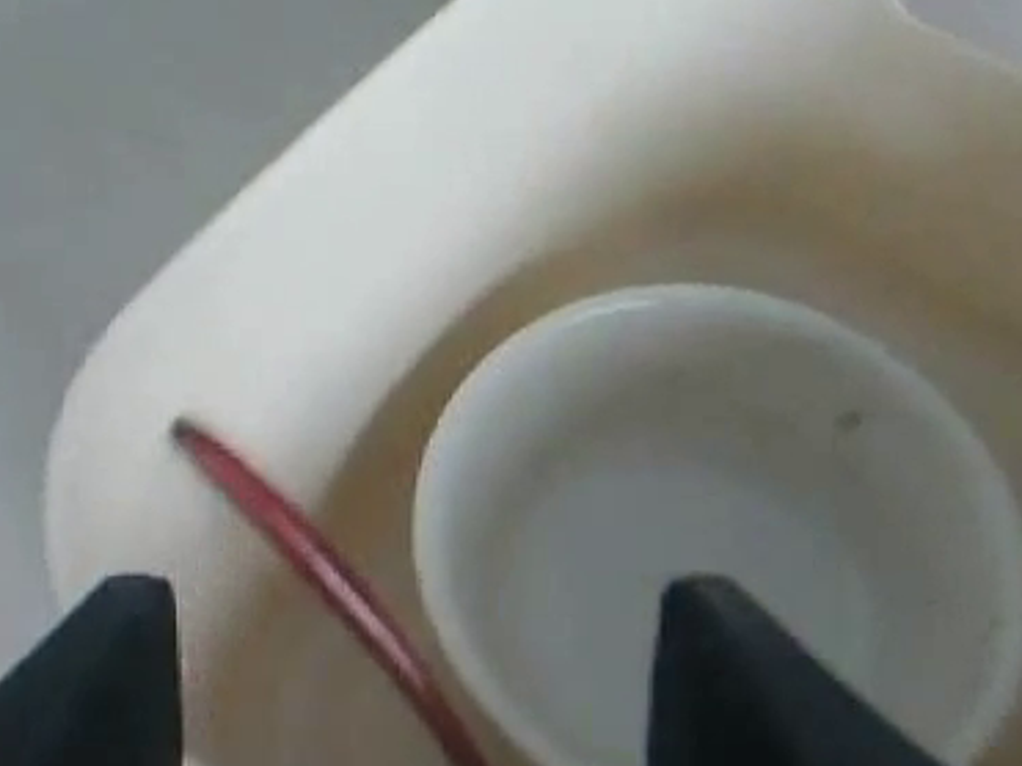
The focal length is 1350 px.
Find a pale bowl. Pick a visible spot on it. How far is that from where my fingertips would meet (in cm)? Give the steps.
Where the fingertips would meet: pixel (426, 678), depth ~ 12.0 cm
Pale bowl: pixel (717, 533), depth ~ 34.0 cm
Forward = object depth - fingertip depth = 34.0 - 12.0 = 22.0 cm
Right of the fingertips ~ 7.6 cm
Down from the fingertips ~ 2.5 cm
Distance = sqrt(forward**2 + right**2 + down**2) = sqrt(22.0**2 + 7.6**2 + 2.5**2) = 23.4 cm
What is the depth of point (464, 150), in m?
0.280
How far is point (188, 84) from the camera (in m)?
0.440
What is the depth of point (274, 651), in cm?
31.5
